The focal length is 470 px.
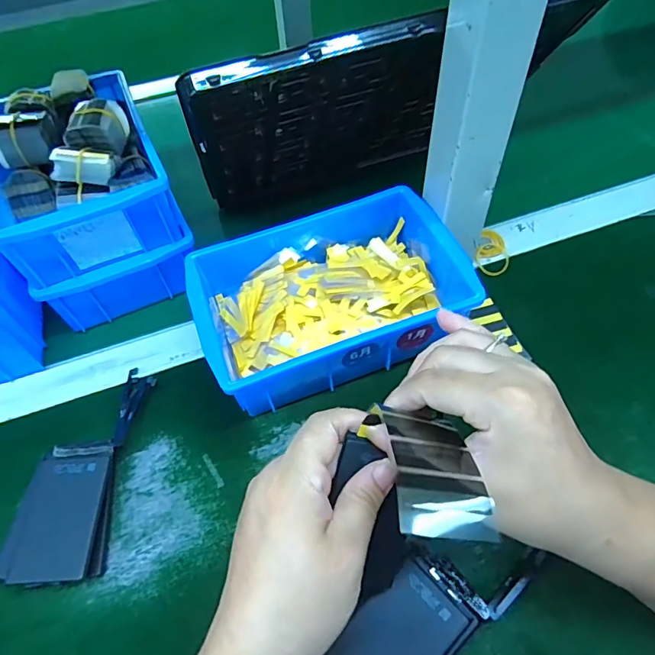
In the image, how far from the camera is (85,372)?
397 mm

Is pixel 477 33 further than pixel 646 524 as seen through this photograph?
Yes

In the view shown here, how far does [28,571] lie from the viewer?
285 millimetres

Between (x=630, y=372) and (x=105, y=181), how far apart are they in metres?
0.429

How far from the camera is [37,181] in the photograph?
37.3 centimetres

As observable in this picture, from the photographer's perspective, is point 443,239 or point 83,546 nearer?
point 83,546

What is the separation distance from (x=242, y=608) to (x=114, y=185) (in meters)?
0.318

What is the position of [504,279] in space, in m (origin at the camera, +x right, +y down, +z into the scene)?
(0.161, -0.043, 0.429)

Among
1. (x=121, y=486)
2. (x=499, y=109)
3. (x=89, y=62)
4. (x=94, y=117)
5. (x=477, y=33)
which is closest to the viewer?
(x=477, y=33)

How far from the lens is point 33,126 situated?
381 millimetres

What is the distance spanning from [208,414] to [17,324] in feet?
0.561

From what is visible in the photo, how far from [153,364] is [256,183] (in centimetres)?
22.0

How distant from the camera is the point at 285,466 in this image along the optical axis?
0.212 meters

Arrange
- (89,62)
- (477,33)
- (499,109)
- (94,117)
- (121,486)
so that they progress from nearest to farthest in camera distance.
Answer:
1. (477,33)
2. (499,109)
3. (121,486)
4. (94,117)
5. (89,62)

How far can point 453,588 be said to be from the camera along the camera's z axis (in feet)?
0.897

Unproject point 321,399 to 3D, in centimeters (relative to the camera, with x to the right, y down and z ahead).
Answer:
(-0.4, 5.6, 36.8)

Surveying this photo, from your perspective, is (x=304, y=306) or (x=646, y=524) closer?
(x=646, y=524)

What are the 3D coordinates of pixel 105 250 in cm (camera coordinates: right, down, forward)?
(-17.4, -6.0, 37.1)

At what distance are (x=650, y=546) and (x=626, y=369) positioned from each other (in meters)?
0.194

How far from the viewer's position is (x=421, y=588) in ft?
0.888

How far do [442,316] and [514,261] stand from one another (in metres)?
0.198

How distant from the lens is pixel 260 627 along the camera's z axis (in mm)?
185

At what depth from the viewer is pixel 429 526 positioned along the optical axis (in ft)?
0.587
